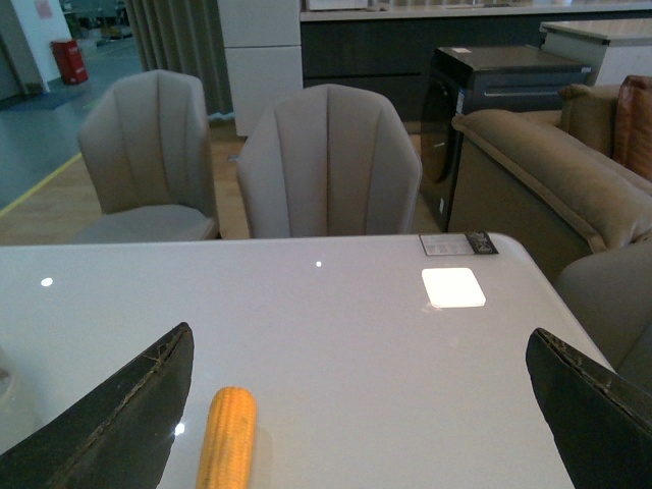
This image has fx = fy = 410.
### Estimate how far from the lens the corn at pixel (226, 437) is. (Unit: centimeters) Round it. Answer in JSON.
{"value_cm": 39}

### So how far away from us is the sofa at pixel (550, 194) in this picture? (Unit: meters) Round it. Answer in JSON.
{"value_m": 1.17}

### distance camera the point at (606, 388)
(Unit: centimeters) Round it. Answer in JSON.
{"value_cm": 8}

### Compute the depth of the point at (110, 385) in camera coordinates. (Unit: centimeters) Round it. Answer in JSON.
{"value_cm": 8}

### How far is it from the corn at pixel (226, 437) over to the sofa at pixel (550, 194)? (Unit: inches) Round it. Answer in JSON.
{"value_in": 45}

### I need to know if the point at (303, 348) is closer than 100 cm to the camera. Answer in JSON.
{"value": true}

